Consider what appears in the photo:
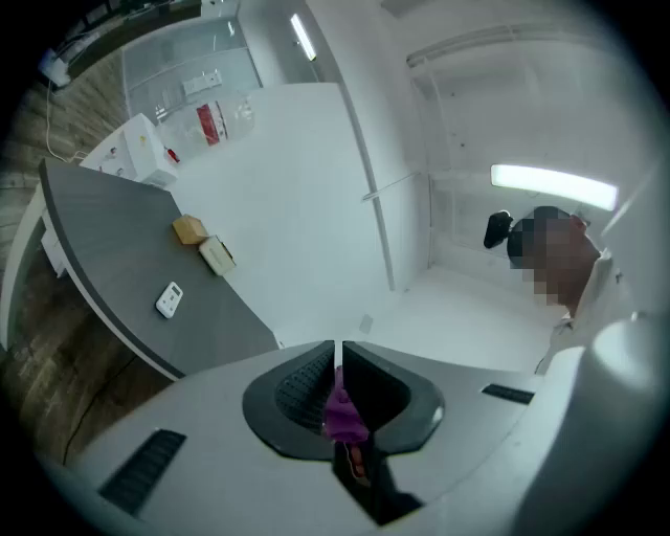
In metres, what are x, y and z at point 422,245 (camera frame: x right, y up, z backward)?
(1.180, 0.283, -2.087)

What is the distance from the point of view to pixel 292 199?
39.36 inches

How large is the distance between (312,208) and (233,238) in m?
0.57

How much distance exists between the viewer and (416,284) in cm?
218.5

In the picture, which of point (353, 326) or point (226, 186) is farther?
point (353, 326)

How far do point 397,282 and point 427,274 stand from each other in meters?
0.69

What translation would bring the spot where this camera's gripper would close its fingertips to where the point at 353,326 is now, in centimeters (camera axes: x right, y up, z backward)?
(15.5, -65.2, -165.0)

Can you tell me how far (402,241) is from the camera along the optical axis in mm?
1779

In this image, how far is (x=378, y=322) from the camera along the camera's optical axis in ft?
6.10

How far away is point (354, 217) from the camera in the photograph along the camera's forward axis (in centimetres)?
134.0

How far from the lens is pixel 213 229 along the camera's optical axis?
0.77 m

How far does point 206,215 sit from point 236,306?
55.3cm

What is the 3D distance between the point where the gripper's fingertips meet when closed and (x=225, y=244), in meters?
1.02

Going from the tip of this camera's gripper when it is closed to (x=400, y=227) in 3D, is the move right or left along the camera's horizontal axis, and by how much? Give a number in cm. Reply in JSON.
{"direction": "right", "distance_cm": 67.8}

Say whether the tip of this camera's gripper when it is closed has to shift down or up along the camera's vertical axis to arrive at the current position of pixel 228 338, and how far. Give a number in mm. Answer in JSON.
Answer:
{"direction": "down", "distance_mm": 226}

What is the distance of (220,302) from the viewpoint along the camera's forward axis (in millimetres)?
627

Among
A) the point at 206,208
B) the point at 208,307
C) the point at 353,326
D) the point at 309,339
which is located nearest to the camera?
the point at 208,307

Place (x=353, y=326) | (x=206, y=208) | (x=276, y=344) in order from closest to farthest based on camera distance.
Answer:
(x=206, y=208)
(x=276, y=344)
(x=353, y=326)

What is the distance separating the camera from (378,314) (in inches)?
76.80

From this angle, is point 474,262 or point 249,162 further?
point 474,262

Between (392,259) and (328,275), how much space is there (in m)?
0.82

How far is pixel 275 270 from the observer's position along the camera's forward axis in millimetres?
1073

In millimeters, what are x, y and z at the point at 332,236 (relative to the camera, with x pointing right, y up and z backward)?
(-55, 238, -1264)

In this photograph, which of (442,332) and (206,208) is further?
(442,332)

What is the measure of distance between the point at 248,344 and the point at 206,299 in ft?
0.91

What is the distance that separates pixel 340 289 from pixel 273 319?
655 mm

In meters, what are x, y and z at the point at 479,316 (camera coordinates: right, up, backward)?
(1.674, -0.612, -1.467)
